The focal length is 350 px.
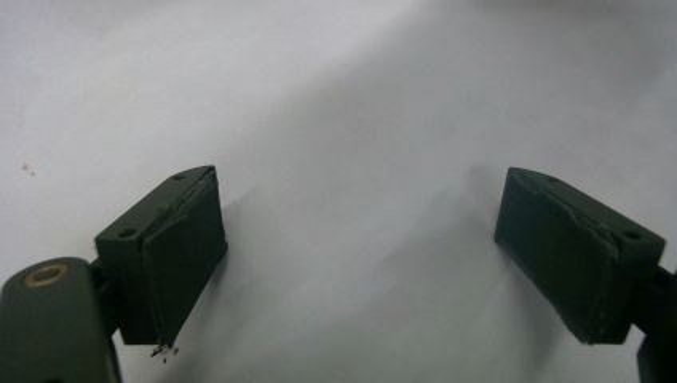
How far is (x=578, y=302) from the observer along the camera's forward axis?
0.062m

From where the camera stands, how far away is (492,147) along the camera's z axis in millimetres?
117

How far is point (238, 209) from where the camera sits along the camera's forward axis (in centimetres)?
10.6

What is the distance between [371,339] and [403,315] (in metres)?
0.011

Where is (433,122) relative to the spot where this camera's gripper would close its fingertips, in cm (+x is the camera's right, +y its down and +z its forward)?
(2.3, -2.6, 0.9)

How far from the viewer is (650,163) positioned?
4.54 inches

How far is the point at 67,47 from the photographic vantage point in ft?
0.433

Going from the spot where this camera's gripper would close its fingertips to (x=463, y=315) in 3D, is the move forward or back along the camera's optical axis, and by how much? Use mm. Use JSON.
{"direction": "back", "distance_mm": 17}

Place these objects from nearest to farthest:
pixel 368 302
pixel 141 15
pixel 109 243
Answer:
1. pixel 109 243
2. pixel 368 302
3. pixel 141 15

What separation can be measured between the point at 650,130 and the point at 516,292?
0.268 feet

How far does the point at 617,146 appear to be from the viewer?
11.8 centimetres

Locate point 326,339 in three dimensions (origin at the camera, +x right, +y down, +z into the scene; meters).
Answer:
(-0.003, 0.039, 0.091)

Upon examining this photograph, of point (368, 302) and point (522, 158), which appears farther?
point (522, 158)

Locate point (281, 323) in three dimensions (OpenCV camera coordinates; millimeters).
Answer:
(-15, 35, 92)

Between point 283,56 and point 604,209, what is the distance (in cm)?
11.2

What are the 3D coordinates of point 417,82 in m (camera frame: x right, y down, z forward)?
(0.029, -0.041, 0.128)

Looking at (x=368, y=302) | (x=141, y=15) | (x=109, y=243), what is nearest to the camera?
(x=109, y=243)

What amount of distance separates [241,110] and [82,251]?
0.211 ft

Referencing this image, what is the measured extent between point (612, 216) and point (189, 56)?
13.8cm

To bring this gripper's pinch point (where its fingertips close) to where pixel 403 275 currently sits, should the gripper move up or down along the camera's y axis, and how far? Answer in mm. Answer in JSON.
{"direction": "down", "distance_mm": 22}

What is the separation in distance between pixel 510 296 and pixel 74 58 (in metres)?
0.171

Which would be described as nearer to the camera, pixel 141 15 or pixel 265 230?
pixel 265 230

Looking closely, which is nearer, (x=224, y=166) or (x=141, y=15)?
(x=224, y=166)

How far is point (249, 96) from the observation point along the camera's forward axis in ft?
0.405

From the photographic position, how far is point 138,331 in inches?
2.42

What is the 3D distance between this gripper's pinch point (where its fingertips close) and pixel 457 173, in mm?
30

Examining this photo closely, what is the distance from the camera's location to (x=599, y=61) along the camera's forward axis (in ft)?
0.440
